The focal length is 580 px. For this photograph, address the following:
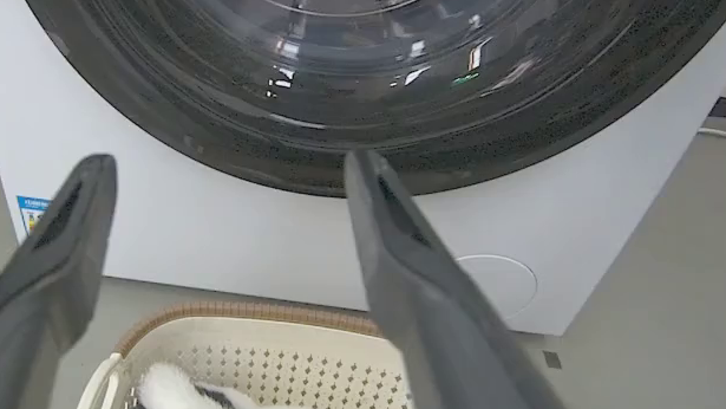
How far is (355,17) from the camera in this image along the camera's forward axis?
0.467m

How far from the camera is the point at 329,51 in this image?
0.469 m

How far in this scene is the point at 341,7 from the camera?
46.4 centimetres

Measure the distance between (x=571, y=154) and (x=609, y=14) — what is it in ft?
0.485

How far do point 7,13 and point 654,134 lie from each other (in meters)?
0.530

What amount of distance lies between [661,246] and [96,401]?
0.772m

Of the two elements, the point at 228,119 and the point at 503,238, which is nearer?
the point at 228,119

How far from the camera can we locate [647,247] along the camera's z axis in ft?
2.885

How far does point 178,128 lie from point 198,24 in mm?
85

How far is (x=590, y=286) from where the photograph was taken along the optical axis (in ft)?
2.104

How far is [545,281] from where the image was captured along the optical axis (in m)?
0.635

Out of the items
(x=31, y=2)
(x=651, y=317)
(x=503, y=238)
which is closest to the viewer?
(x=31, y=2)

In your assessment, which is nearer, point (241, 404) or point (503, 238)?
point (241, 404)

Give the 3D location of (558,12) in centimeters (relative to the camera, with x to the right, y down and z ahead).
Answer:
(13.3, -13.2, 41.3)

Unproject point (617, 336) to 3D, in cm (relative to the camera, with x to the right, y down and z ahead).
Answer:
(29.1, 15.1, 75.9)

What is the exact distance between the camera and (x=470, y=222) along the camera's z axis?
572mm

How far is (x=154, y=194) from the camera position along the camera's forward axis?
54.2cm

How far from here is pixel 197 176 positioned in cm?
52.8

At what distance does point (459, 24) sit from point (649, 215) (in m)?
0.602

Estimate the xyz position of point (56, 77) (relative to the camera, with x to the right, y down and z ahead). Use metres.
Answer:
(-0.261, -0.106, 0.446)

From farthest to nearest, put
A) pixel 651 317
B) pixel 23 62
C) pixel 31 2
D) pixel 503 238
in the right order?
pixel 651 317 > pixel 503 238 > pixel 23 62 > pixel 31 2

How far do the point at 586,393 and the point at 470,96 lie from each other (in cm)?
41.1

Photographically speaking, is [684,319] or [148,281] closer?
[148,281]
